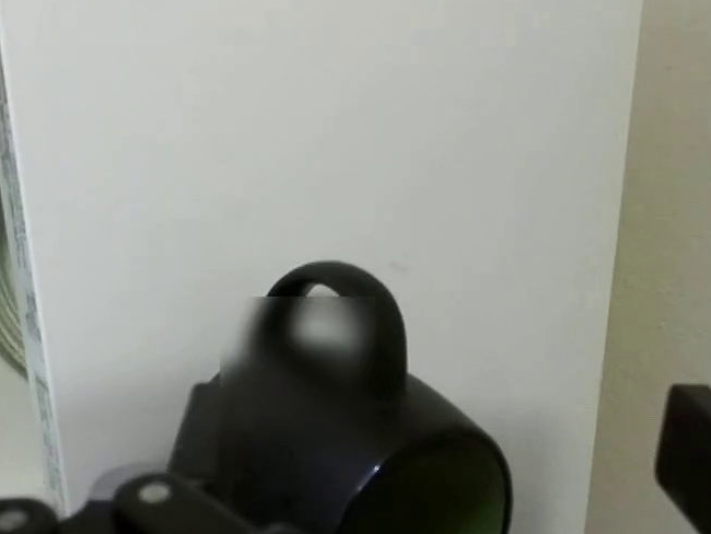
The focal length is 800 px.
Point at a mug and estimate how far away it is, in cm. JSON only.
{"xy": [300, 449], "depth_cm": 26.7}
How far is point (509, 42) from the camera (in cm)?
38.9
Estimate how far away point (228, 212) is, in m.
0.322
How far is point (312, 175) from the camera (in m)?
0.343
